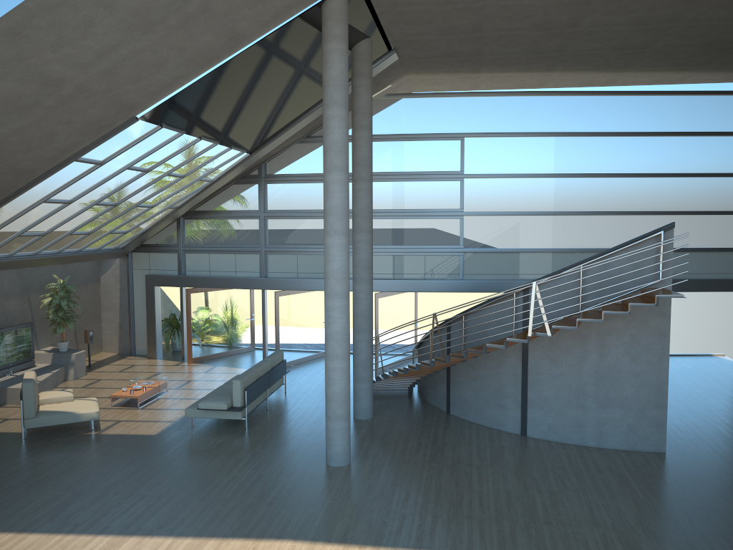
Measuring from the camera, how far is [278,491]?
341 inches

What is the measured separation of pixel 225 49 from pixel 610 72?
32.1 ft

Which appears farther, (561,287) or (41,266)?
(41,266)

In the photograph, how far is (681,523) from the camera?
7.69 meters

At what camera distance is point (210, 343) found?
17005 mm

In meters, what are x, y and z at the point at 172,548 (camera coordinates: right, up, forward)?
(-2.18, -3.08, 7.16)

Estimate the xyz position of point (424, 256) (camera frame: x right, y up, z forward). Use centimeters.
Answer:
(140, 46, 1544)

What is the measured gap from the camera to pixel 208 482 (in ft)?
29.5

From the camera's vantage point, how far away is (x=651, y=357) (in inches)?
392

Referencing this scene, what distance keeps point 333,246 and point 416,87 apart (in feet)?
27.9

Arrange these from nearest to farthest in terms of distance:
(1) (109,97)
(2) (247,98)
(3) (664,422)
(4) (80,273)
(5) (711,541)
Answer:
(5) (711,541), (1) (109,97), (3) (664,422), (2) (247,98), (4) (80,273)

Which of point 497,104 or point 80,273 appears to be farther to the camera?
point 80,273

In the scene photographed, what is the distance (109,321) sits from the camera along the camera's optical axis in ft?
58.8

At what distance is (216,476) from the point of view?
917cm

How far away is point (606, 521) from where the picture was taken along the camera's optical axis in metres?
7.75

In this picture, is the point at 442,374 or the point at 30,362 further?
the point at 30,362

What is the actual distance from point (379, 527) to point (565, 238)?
9743 millimetres

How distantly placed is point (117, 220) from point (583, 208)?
10812mm

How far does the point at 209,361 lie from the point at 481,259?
7.59m

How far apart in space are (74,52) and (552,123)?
1109 cm

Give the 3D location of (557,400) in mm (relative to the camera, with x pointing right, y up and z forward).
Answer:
(3157, -2079, 10505)

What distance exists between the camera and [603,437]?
403 inches

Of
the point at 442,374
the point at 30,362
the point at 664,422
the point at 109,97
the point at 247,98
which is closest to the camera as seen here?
the point at 109,97
